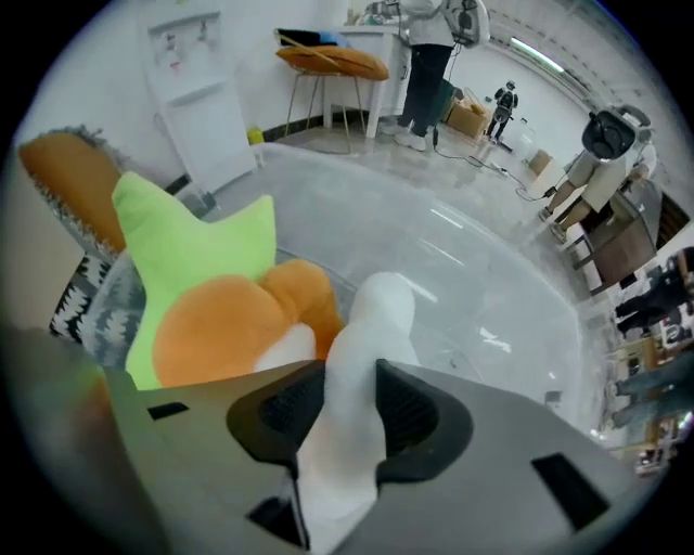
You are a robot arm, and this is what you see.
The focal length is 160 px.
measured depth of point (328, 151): 85.2 cm.
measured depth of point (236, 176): 63.5 cm.
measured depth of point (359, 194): 66.1 cm.
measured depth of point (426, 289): 48.5 cm.
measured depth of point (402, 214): 63.1 cm.
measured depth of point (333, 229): 55.3 cm.
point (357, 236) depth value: 54.7 cm.
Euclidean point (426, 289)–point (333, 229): 36.6 cm.
